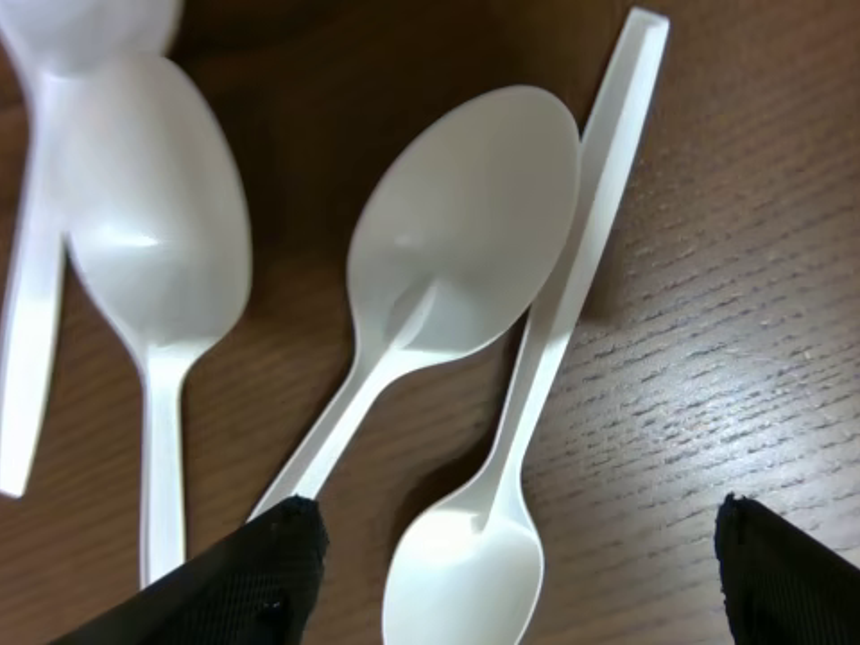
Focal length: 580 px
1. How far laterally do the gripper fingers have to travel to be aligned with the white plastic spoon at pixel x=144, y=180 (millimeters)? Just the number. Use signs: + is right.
-69
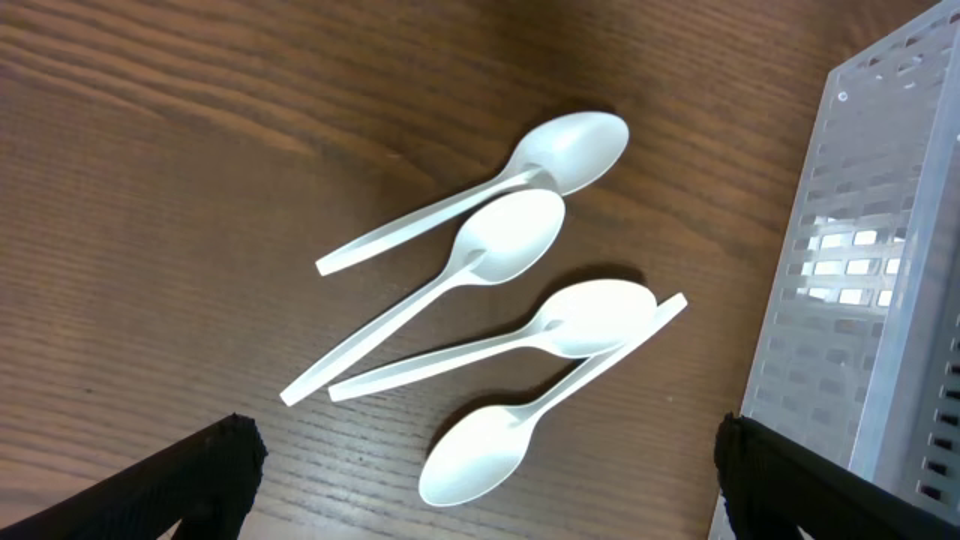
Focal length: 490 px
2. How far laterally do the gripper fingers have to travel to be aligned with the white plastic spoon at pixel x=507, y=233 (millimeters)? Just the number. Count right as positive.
+13
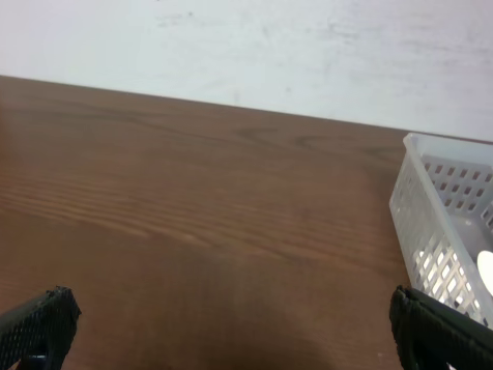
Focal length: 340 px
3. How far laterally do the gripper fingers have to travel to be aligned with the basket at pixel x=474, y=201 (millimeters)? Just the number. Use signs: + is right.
+284
